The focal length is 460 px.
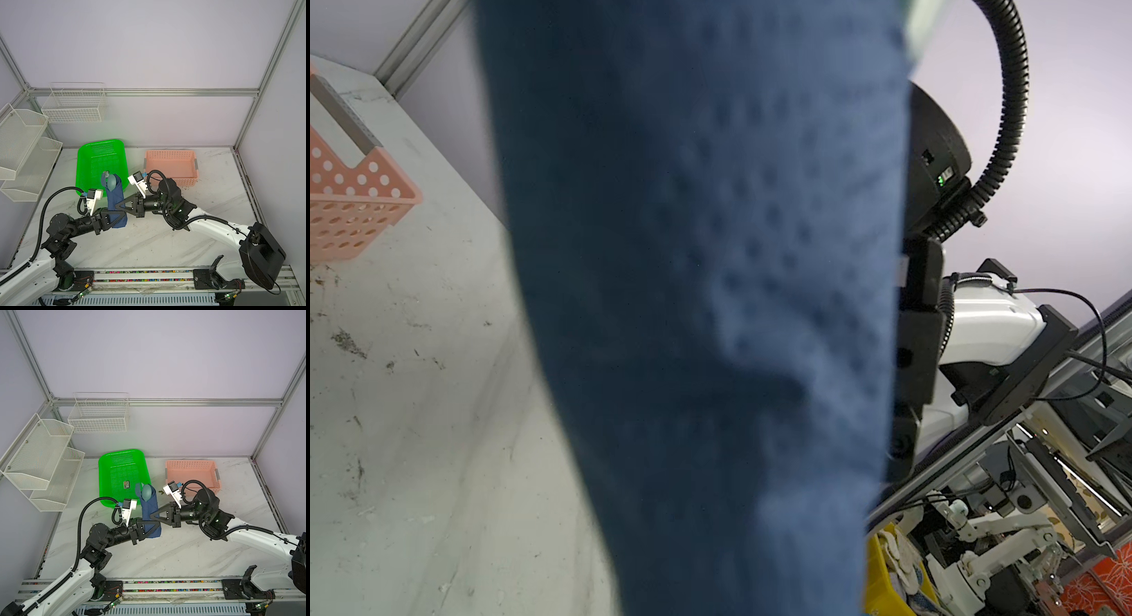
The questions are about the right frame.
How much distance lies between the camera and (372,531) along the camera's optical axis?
31.4 cm

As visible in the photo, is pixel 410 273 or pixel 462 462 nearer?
pixel 462 462

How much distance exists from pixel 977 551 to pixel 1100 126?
1063 mm

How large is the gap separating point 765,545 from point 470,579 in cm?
36.4

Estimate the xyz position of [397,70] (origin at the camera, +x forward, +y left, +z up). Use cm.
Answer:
(74.4, 49.7, 34.4)

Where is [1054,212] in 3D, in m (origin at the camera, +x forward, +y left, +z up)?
(0.679, -0.507, 0.136)

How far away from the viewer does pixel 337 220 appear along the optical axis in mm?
383

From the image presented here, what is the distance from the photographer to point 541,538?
40.8 centimetres

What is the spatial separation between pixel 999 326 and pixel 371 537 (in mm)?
440

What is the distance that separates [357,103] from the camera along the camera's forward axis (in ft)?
2.06

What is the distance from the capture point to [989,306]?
333 mm

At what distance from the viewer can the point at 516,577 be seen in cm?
36.7

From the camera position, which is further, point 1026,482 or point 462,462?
point 1026,482

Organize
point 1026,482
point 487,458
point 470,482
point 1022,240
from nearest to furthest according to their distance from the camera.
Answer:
point 470,482
point 487,458
point 1022,240
point 1026,482

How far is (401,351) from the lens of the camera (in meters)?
0.43

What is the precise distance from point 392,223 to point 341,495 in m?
0.23

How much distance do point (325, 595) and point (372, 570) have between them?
0.03 meters

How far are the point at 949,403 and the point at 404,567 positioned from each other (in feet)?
1.43

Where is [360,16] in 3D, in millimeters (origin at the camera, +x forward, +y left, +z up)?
(659, 489, 372)

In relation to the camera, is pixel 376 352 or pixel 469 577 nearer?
pixel 469 577

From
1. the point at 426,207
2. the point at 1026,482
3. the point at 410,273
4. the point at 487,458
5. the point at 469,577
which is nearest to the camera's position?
the point at 469,577

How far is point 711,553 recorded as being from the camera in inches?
2.52

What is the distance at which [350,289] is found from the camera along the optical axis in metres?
0.43
